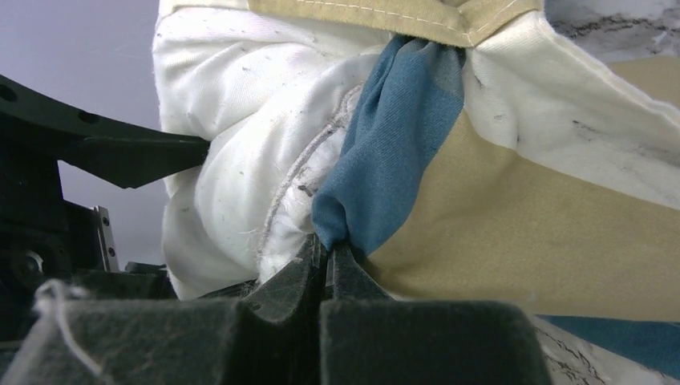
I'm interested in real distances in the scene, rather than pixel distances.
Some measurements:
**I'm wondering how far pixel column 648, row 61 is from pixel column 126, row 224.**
85.2 centimetres

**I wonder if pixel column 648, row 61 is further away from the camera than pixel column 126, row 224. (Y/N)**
N

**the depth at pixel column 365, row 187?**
11.1 centimetres

